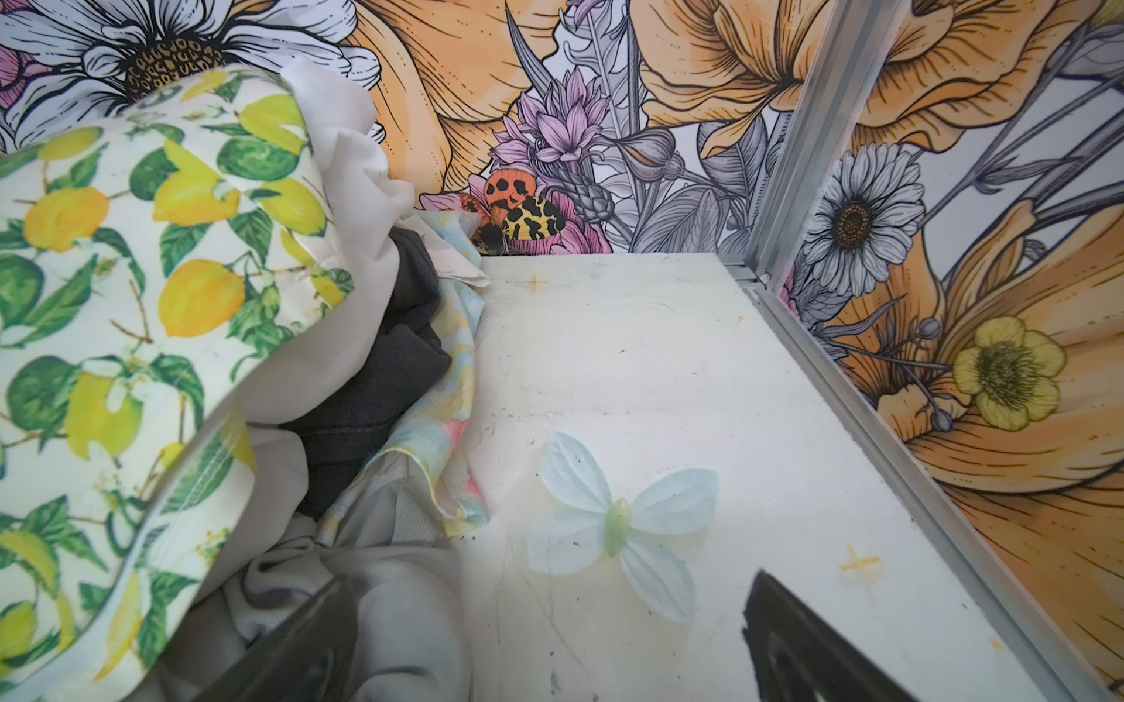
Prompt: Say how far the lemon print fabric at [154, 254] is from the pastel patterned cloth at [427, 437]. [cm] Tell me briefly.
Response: About 11.0 centimetres, straight-line.

